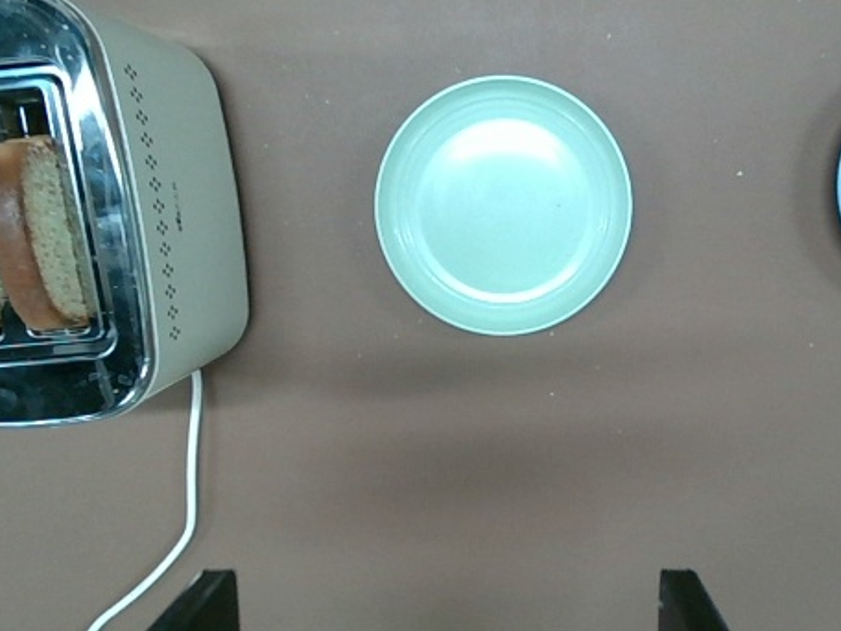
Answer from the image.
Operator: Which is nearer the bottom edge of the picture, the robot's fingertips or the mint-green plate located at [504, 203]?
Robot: the robot's fingertips
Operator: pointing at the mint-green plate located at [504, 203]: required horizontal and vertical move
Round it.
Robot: 1 inch to the right, then 4 inches up
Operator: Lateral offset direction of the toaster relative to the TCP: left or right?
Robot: left
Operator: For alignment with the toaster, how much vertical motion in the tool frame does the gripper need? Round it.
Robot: 4 inches up
